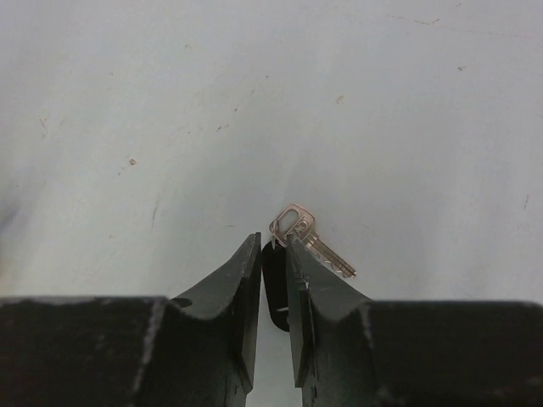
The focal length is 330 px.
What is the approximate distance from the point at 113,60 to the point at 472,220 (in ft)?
0.816

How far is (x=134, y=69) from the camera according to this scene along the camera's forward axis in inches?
8.77

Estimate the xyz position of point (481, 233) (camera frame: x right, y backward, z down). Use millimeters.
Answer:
(112, -179, 15)

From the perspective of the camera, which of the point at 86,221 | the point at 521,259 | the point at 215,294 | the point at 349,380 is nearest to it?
the point at 349,380

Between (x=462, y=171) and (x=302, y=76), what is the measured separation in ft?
0.369

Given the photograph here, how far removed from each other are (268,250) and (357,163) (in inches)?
2.87

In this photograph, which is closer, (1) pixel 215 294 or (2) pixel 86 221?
(1) pixel 215 294

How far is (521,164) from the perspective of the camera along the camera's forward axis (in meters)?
0.186

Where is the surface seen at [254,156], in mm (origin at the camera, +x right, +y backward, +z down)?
(-13, -201, -30)

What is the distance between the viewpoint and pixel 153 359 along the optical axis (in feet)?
0.107

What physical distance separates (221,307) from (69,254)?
165 mm

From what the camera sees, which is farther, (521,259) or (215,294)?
(521,259)

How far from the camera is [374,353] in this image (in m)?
0.032

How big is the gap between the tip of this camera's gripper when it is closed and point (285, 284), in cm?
4.0

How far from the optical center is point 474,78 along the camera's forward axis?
7.95 inches

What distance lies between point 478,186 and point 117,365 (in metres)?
0.203

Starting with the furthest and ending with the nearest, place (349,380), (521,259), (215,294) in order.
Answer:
(521,259), (215,294), (349,380)

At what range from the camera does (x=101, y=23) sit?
0.234 m

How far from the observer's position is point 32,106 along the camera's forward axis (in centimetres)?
22.1

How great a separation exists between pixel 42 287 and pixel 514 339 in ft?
0.745

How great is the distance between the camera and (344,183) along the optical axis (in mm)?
192

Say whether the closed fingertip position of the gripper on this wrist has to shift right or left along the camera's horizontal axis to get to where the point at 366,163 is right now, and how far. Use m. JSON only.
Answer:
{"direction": "right", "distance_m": 0.054}

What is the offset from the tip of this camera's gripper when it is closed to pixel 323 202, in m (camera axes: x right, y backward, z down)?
(0.029, -0.041, -0.019)

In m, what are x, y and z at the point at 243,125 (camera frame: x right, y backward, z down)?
(-0.020, -0.207, -0.050)

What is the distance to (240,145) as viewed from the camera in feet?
0.668

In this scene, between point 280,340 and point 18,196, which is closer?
point 280,340

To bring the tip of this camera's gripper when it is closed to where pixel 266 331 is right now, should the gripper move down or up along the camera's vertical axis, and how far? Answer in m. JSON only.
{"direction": "down", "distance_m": 0.050}
